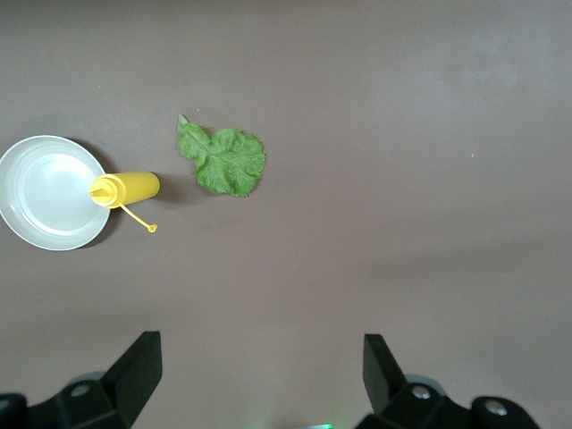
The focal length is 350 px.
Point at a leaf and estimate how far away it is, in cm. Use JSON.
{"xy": [229, 160], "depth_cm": 59.2}
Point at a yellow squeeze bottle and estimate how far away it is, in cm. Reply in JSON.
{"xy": [112, 191], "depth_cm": 45.8}
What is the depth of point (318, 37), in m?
0.57
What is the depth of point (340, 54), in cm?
57.2
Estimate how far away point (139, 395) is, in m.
0.13
